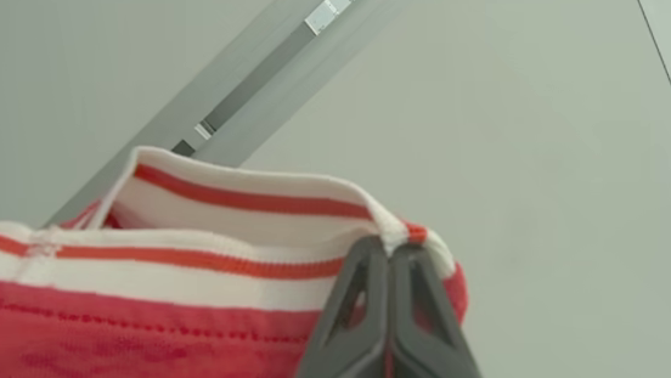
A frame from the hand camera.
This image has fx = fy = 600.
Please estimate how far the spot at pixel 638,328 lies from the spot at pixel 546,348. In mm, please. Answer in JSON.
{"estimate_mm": 201}

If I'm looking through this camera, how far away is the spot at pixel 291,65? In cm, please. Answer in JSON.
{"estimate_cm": 57.7}

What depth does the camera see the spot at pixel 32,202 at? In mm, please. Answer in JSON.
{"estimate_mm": 527}

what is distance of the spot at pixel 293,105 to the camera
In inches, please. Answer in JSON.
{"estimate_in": 23.2}

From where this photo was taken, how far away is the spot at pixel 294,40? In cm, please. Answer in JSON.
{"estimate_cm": 57.1}

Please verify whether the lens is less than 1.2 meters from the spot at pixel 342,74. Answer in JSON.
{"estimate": true}

